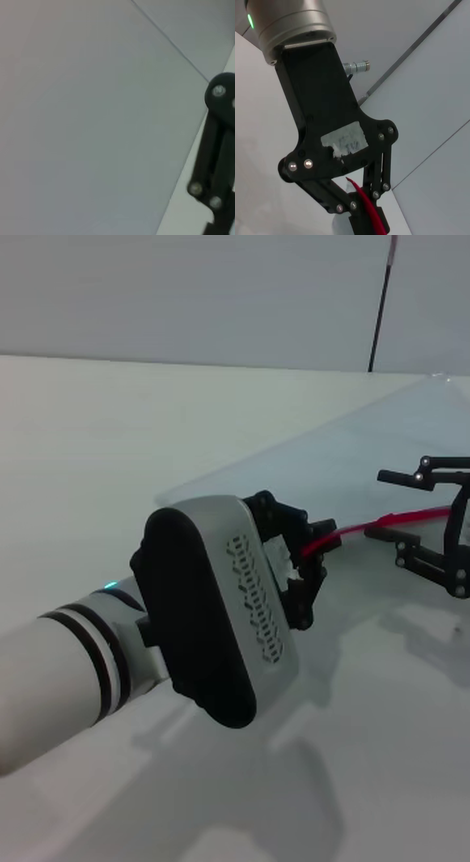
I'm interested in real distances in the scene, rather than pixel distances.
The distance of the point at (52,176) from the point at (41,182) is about 13 millimeters.
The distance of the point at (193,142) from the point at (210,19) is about 214 millimeters.
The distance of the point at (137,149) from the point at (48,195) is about 129 millimeters.
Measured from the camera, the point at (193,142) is 620 millimeters away.
